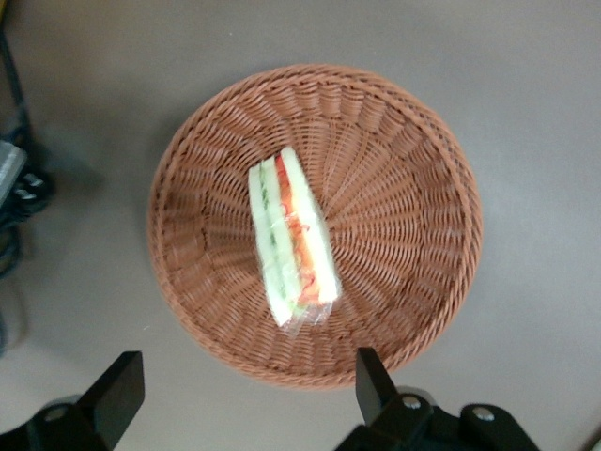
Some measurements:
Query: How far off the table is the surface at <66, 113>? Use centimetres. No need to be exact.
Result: 0 cm.
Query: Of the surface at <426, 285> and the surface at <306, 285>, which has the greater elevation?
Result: The surface at <306, 285>.
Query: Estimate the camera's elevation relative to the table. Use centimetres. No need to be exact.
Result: 36 cm.
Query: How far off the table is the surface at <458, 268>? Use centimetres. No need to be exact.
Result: 5 cm.
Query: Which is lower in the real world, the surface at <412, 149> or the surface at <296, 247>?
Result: The surface at <412, 149>.
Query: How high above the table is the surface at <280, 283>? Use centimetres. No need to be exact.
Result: 11 cm.
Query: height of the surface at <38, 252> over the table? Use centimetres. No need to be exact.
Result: 0 cm.
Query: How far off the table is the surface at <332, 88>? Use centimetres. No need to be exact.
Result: 5 cm.
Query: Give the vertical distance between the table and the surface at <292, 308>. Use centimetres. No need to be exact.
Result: 13 cm.
